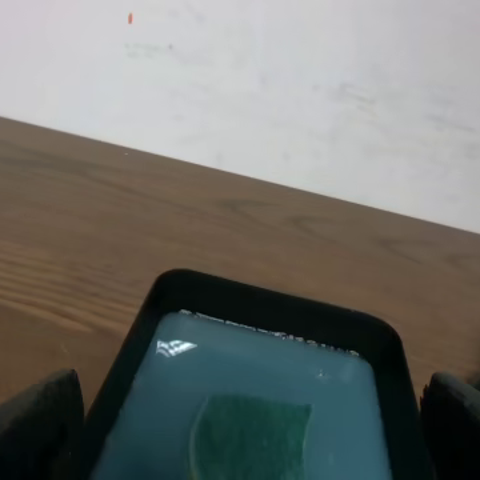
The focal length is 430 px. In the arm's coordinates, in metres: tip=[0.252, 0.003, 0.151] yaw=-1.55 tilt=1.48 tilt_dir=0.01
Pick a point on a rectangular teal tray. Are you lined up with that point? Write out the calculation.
Rectangular teal tray: pixel (271, 387)
Going straight down, the gripper lands: below the image
Error right in the image ≈ 0.050 m
Error up in the image ≈ 0.141 m
Image right, in the arm's axes = (cos(yaw), sin(yaw)) = (cos(-1.55), sin(-1.55)) = (0.021, -1.000)
Image up, in the arm's axes = (-sin(yaw), cos(yaw)) = (1.000, 0.021)
Move = error right · image right + error up · image up = 0.050 · (0.021, -1.000) + 0.141 · (1.000, 0.021) = (0.142, -0.047) m
Goal = tip + move = (0.252, 0.003) + (0.142, -0.047) = (0.394, -0.044) m
Length of the move = √(0.142² + (-0.047)²) = 0.150 m
Lined up (within 0.02 m)? 0.150 ≥ 0.02, so no
